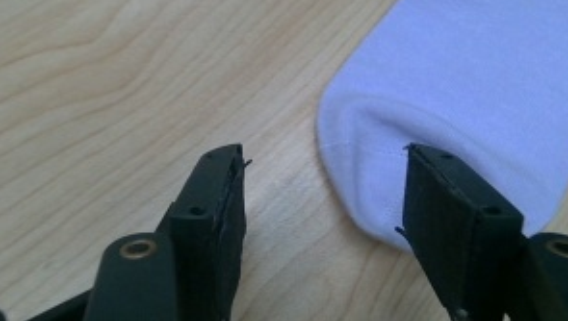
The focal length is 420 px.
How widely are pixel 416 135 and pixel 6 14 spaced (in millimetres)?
157

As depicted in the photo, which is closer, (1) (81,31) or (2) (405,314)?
(2) (405,314)

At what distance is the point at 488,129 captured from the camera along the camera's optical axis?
141mm

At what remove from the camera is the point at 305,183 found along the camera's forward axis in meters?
0.13

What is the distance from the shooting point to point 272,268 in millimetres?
122

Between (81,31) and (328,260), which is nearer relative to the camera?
(328,260)

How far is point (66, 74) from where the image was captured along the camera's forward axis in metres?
0.15

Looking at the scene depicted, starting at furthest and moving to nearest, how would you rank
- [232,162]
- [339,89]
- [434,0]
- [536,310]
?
[434,0] → [339,89] → [232,162] → [536,310]

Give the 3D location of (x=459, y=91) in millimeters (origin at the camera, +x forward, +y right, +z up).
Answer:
(147, 62, 25)

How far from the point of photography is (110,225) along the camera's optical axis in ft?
0.41

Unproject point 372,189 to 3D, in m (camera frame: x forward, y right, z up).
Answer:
(0.129, 0.027, -0.009)

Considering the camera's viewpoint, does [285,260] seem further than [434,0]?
No

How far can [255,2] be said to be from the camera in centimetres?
16.3

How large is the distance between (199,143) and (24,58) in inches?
2.86

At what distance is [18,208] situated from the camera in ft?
0.41

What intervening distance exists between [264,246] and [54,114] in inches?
3.29

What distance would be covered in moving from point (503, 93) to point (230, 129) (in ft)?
0.32

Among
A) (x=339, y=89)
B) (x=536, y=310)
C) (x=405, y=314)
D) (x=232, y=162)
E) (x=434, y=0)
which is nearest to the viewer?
(x=536, y=310)

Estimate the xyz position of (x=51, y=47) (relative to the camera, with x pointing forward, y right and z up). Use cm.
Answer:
(15.0, -8.5, 4.1)

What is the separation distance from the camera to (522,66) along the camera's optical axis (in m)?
0.15

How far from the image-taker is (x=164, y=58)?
15.0cm

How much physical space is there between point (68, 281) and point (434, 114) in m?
0.12
